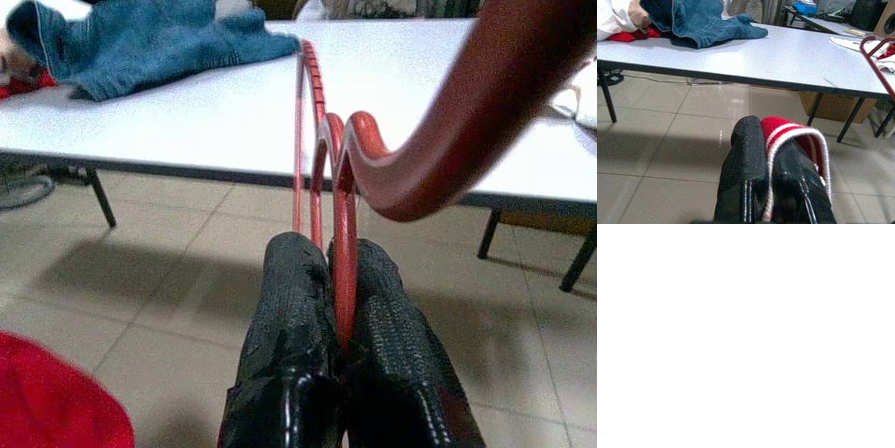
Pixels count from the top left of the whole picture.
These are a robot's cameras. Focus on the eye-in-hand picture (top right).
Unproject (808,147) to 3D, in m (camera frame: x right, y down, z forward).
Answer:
(0.025, 0.014, 0.077)

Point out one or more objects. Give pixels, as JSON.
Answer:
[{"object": "red garment", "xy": [772, 124]}]

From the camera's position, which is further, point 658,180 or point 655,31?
point 658,180

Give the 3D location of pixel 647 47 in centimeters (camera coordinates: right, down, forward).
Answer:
(-23.2, -15.0, 43.4)

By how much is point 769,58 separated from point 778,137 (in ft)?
1.52

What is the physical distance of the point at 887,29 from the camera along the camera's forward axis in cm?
115.4

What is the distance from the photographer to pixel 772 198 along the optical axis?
63mm

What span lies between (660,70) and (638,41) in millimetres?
148

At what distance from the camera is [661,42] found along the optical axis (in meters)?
0.47

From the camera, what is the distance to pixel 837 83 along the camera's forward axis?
434 millimetres

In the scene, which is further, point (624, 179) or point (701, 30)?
point (624, 179)

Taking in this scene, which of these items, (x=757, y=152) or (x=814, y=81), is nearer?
(x=757, y=152)

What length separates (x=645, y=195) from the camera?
871 millimetres

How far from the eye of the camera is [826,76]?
1.522 ft

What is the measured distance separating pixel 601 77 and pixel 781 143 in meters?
1.41

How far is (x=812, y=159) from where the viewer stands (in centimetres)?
7.9

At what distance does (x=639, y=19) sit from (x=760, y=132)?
495mm

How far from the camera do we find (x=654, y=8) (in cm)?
46.9
